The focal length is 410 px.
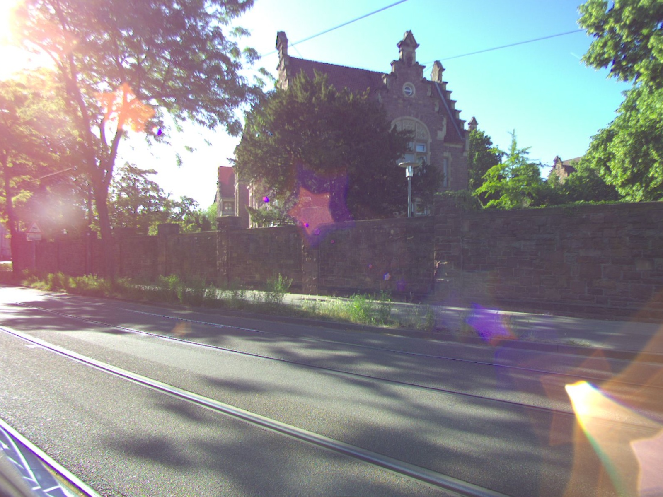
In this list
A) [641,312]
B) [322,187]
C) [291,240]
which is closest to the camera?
[641,312]

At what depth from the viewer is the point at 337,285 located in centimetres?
1278

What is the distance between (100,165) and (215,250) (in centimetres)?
499

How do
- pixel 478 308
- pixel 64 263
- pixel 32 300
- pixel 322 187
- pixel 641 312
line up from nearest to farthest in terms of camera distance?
1. pixel 641 312
2. pixel 478 308
3. pixel 32 300
4. pixel 322 187
5. pixel 64 263

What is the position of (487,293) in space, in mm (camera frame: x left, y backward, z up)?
(-3747, -9778, -1058)

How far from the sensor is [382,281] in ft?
38.4

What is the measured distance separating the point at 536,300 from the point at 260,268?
940 centimetres

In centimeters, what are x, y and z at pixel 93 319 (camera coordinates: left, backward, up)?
(593, -1053, -171)

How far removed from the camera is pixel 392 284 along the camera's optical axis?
1150 cm

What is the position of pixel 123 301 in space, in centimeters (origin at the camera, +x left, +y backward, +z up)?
(689, -1403, -171)

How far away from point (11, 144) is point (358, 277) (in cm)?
2019

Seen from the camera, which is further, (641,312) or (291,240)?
(291,240)

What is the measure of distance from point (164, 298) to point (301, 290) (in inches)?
167

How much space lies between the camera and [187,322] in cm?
1176

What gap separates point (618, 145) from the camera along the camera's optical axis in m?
15.9

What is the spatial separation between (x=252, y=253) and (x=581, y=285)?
35.1ft

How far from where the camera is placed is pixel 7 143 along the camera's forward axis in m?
20.7

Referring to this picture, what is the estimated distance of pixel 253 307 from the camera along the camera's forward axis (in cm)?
1061

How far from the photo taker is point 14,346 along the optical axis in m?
7.16

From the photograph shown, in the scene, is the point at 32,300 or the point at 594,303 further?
the point at 32,300

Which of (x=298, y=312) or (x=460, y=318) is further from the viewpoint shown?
(x=298, y=312)

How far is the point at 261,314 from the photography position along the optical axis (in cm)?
986

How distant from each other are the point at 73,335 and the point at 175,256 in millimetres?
10951
